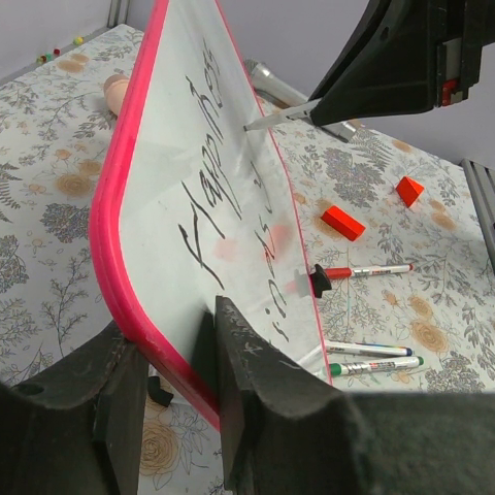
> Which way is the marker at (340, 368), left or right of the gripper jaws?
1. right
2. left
1
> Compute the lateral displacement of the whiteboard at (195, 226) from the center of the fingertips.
Right by 5 mm.
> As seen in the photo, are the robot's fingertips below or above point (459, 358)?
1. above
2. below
1
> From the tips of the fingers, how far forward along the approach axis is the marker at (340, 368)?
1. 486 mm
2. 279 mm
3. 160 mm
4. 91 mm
4
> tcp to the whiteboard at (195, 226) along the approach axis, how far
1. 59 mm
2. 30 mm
2
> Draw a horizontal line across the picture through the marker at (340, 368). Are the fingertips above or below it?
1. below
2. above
2
